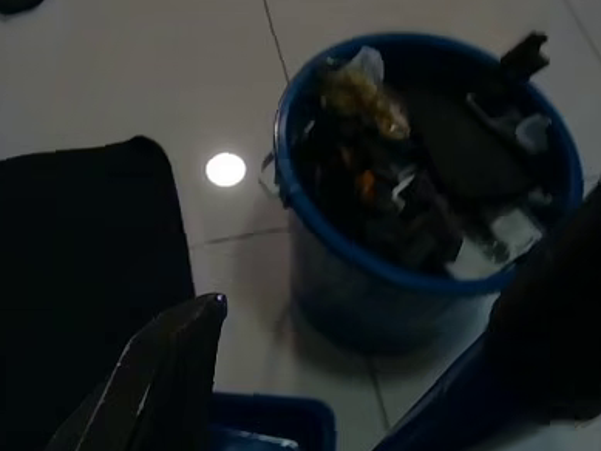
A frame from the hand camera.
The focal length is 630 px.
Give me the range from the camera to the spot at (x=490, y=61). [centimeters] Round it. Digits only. 59
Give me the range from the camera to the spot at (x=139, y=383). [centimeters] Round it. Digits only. 8
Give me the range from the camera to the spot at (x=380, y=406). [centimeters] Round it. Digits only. 69
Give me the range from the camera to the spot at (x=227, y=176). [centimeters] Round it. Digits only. 81
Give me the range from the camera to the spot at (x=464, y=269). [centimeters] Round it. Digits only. 54
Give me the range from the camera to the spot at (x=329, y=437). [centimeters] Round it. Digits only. 58
